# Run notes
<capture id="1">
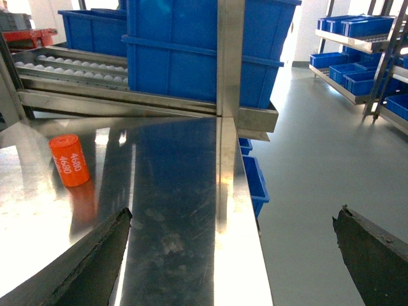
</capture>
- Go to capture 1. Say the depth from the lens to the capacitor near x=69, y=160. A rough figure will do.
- Seen from the camera, the capacitor near x=69, y=160 lies at a depth of 0.43 m.
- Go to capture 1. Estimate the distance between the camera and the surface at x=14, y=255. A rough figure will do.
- The camera's distance to the surface at x=14, y=255 comes out to 0.33 m.
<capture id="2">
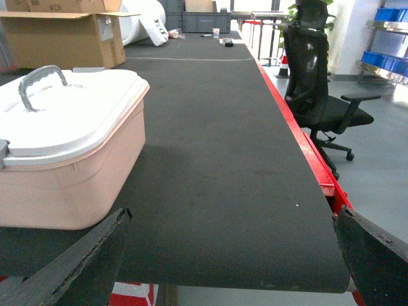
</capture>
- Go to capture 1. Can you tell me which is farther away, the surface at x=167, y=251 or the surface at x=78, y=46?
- Of the surface at x=167, y=251 and the surface at x=78, y=46, the more remote from the camera is the surface at x=78, y=46.
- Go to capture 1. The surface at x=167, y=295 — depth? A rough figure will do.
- The camera sees the surface at x=167, y=295 at a depth of 0.29 m.
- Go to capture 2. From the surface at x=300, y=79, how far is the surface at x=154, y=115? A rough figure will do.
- Measured in 3D, the distance from the surface at x=300, y=79 to the surface at x=154, y=115 is 1.32 m.
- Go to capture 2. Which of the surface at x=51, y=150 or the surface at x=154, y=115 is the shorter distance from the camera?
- Depth-wise, of the surface at x=51, y=150 and the surface at x=154, y=115, the nearer is the surface at x=51, y=150.
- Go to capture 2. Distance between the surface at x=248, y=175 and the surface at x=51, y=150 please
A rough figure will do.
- The straight-line distance between the surface at x=248, y=175 and the surface at x=51, y=150 is 0.34 m.
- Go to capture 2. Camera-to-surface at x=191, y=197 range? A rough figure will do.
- The distance from the camera to the surface at x=191, y=197 is 0.45 m.
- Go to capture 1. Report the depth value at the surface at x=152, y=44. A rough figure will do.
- The surface at x=152, y=44 sits 0.73 m from the camera.
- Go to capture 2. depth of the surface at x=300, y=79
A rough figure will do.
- The camera is separated from the surface at x=300, y=79 by 1.74 m.
